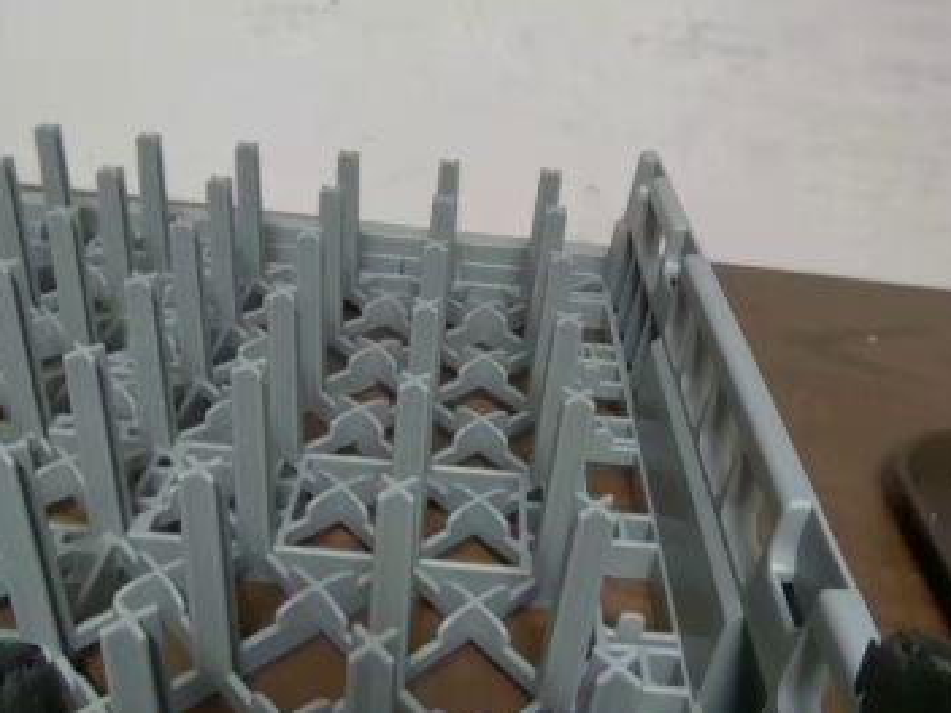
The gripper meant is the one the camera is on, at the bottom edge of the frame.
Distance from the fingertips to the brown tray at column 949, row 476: 15.4 inches.
